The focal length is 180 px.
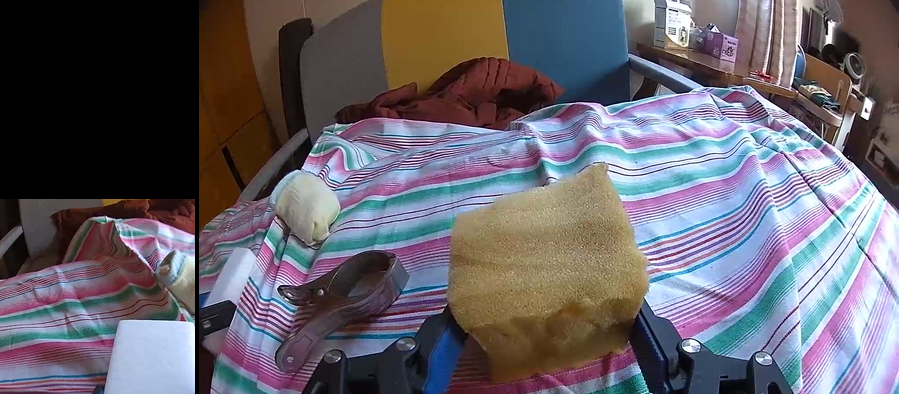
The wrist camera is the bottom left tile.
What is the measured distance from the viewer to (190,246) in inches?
14.58

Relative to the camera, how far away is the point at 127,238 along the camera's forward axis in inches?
10.86

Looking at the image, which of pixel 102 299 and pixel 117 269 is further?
pixel 117 269

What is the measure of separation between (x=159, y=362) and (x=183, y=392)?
25 millimetres

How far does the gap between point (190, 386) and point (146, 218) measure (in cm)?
37.6

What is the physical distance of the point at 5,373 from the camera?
7.16 inches

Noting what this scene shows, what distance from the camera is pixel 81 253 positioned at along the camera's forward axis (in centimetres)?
44.0

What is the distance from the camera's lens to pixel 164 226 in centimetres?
37.4

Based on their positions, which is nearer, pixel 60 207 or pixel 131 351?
pixel 131 351

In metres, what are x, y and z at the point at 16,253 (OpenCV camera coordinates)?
(-0.414, -0.229, 0.850)

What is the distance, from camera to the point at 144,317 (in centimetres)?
17.8

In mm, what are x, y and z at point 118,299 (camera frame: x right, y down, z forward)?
(25, 4, 213)

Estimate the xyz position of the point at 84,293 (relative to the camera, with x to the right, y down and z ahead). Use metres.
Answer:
(-0.017, -0.003, 0.242)

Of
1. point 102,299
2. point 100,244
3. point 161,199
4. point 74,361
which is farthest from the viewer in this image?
point 161,199

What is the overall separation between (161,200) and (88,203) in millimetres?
293

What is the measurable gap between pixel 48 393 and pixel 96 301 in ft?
0.392

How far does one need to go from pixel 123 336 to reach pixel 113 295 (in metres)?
0.097

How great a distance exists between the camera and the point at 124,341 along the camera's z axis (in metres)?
0.126

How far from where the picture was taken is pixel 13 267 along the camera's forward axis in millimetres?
888

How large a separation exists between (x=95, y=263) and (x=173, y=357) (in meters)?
0.216

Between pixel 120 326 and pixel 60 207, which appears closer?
pixel 120 326

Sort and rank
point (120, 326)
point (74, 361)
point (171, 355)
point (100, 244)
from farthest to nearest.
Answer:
point (100, 244), point (74, 361), point (120, 326), point (171, 355)

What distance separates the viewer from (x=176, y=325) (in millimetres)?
123
